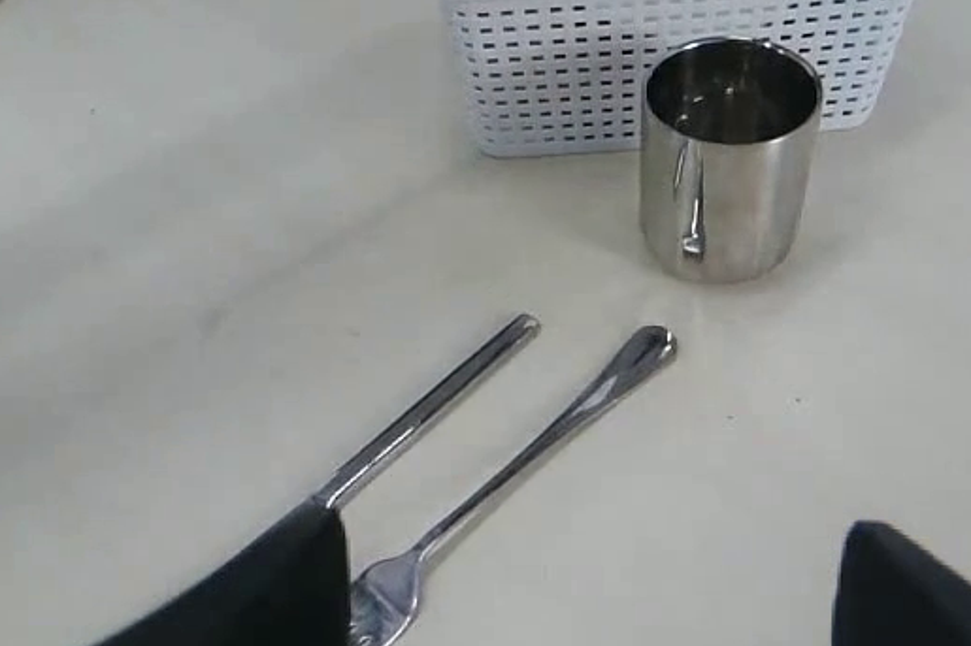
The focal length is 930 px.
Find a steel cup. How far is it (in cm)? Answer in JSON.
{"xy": [726, 157], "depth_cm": 33.4}
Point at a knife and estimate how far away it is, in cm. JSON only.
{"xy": [423, 413], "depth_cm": 36.2}
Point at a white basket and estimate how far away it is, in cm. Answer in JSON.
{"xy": [647, 46], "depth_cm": 39.5}
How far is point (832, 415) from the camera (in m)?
0.353
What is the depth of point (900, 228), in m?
0.411
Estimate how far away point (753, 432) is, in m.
0.350
